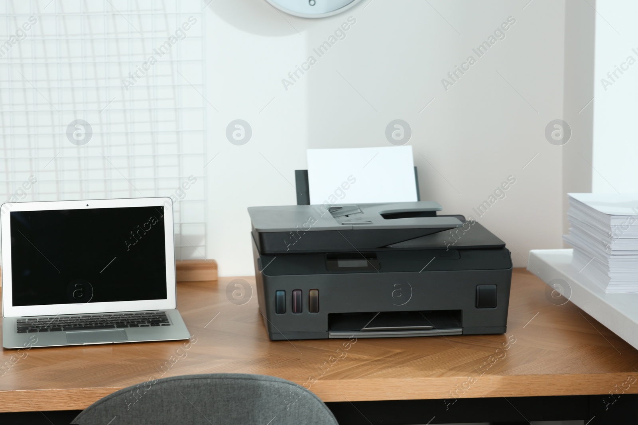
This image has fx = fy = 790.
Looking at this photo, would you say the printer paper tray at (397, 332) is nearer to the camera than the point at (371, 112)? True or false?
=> true
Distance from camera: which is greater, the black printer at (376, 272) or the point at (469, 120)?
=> The point at (469, 120) is more distant.
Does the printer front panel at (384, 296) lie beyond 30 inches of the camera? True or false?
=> true
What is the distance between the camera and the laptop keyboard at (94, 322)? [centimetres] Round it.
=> Around 146 centimetres.
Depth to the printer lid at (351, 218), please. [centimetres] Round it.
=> Roughly 142 centimetres from the viewpoint.
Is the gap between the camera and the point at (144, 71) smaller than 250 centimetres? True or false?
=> true
